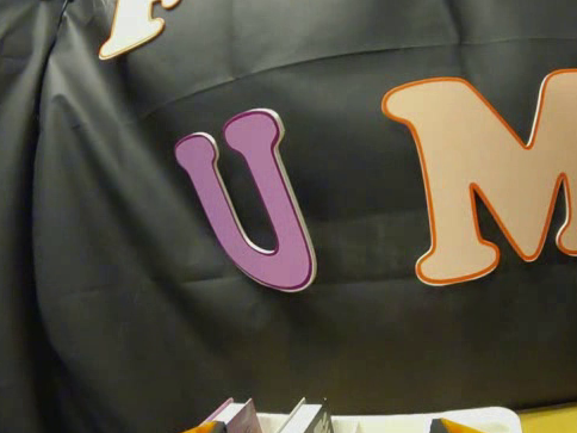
For the log: distance between point column 531, row 54 and point column 403, row 141? Answer in inches. Number only.
9.8

depth of point column 531, row 54
Answer in inches. Number only.
16.4

which is deeper point column 403, row 141 or point column 118, row 91
point column 118, row 91

I'd like the distance from the camera to point column 231, row 375. Answer in inches. Number only.
26.1

Point column 526, row 99 and point column 284, row 39: which one is nearer to the camera?
point column 526, row 99

